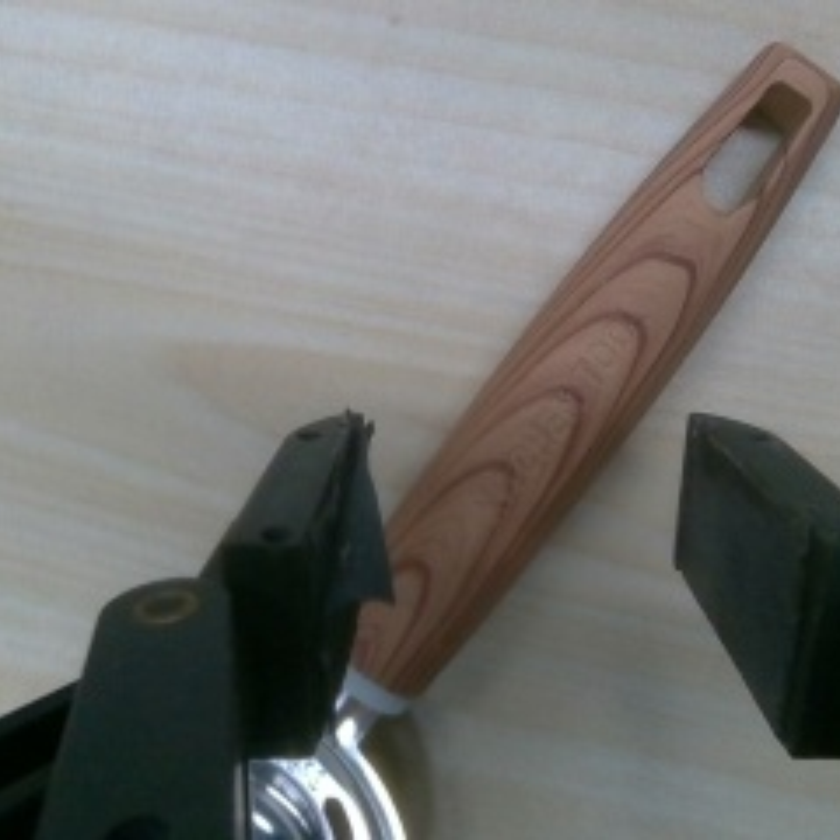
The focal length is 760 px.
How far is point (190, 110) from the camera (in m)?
0.14
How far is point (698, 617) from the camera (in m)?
0.14
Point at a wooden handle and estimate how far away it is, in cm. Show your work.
Location: (596, 351)
Edges: (361, 670), (814, 65)
Span in the image = √((814 - 361)² + (670 - 65)²) = 756 px
True span ≈ 12.6 cm
Distance = focal length · true span / span in the image = 760 · 12.6 / 756 = 12.7 cm
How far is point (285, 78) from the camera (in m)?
0.14
